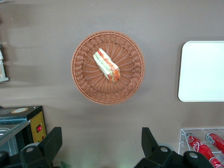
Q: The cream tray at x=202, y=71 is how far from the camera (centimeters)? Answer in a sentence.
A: The distance from the camera to the cream tray at x=202, y=71 is 59.5 cm.
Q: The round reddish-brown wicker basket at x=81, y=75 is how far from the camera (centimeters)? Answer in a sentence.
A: The distance from the camera to the round reddish-brown wicker basket at x=81, y=75 is 57.7 cm.
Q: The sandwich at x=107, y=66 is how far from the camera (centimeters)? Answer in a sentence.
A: The distance from the camera to the sandwich at x=107, y=66 is 48.0 cm.
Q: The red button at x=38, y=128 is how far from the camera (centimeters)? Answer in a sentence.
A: The distance from the camera to the red button at x=38, y=128 is 56.9 cm.
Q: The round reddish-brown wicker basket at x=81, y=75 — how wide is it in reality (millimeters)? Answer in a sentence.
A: The physical width of the round reddish-brown wicker basket at x=81, y=75 comes out to 293 mm.
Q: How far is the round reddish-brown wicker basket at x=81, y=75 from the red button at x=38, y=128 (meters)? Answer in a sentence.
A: Measured in 3D, the distance from the round reddish-brown wicker basket at x=81, y=75 to the red button at x=38, y=128 is 0.290 m.
